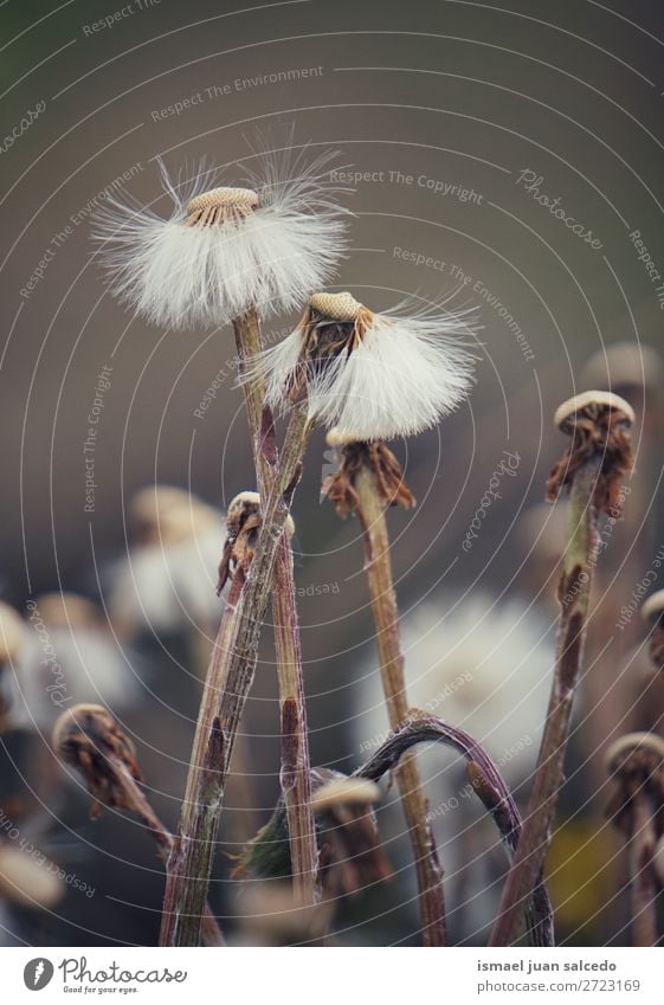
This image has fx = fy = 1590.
(1) I need to know if the plant stem at 285,637 is closer than 38 cm to the camera. (yes/no)
Solution: yes
(2) Report the point-to-point distance between the plant stem at 285,637 and the white pappus hairs at 226,240. I need it in centimeters. Digits only.
Solution: 4.9
(3) Does the gap between the lens and the white pappus hairs at 226,240 exceed 10 cm? (yes/no)
Solution: yes
(4) How far off is the spot at pixel 478,804 from the spot at pixel 51,470? I need it in centimeters. Digits only.
Solution: 6.8
(5) Let me know the depth of the spot at pixel 385,296. I need it in centimeters. Digits only.
Solution: 19.7
(6) The spot at pixel 51,470 — depth? I need it in centimeters. Digits only.
Solution: 19.9
